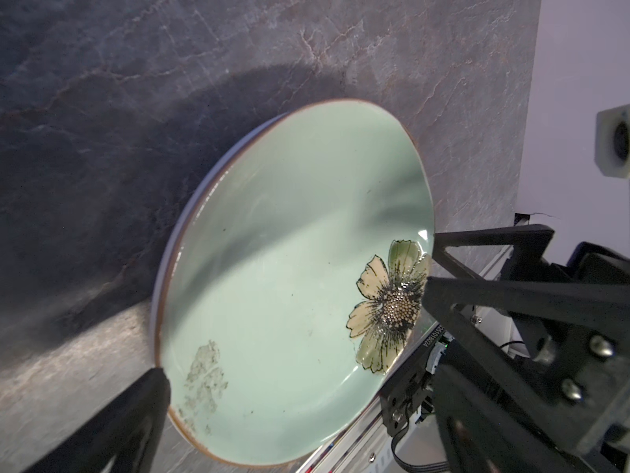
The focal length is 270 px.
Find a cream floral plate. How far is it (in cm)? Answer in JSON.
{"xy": [286, 317], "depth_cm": 15.7}
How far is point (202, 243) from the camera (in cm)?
10.4
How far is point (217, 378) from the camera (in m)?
0.123
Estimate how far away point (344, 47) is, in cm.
16.1
